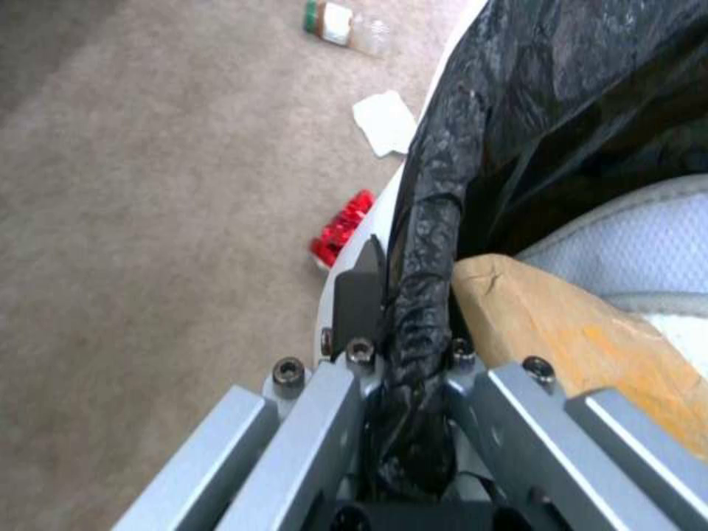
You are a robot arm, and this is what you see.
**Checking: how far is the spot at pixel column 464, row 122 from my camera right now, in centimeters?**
11.2 centimeters

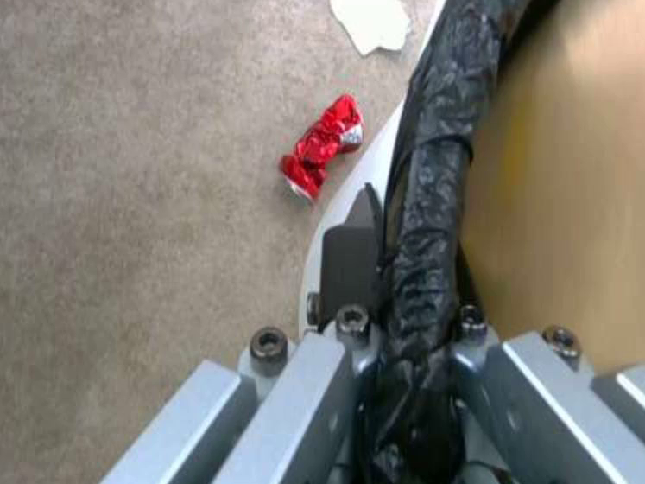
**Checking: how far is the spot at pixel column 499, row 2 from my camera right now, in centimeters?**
10.6 centimeters

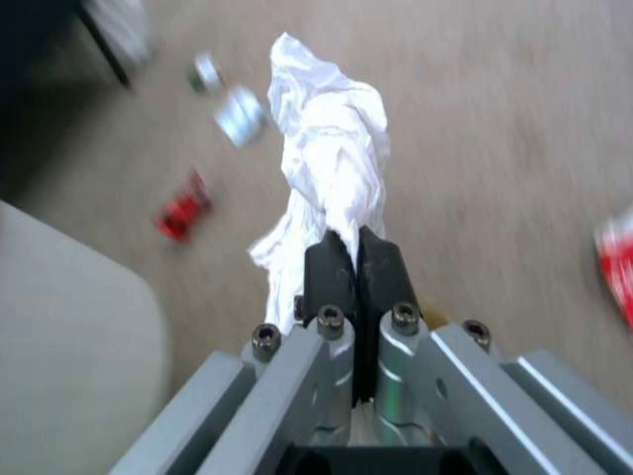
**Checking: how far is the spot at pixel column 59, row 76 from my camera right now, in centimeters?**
84.7 centimeters

